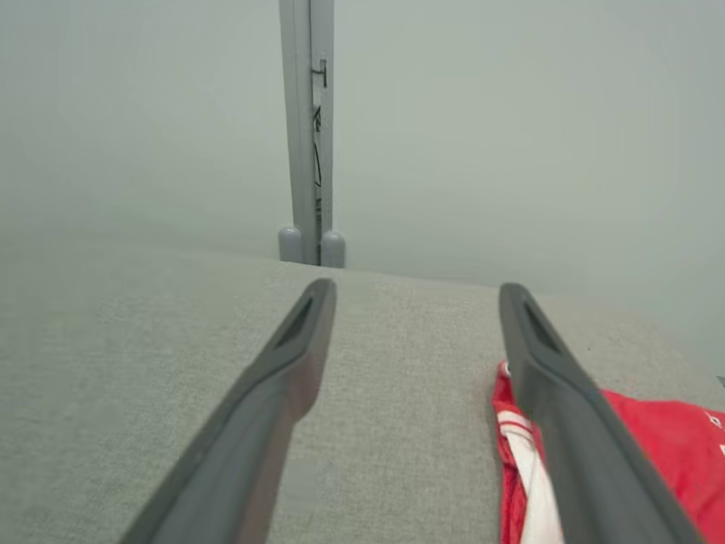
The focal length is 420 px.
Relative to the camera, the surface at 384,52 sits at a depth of 21.1 in.
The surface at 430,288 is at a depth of 16.0 in.
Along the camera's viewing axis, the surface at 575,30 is 18.5 in out.
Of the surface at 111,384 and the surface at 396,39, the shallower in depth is the surface at 111,384.
